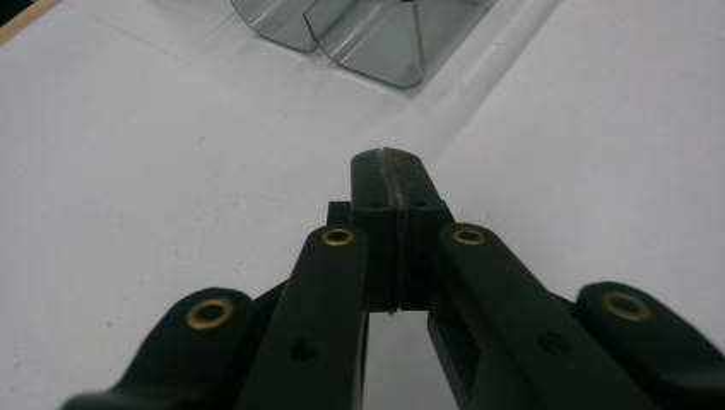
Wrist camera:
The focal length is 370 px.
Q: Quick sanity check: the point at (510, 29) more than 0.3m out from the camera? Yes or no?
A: no
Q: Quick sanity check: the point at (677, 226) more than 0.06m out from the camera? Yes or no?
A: yes
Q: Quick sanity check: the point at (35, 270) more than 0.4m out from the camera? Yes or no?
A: no
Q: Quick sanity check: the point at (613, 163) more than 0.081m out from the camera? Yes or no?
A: yes
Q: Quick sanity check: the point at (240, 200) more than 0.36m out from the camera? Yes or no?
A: no
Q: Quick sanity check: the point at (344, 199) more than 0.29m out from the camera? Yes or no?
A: no
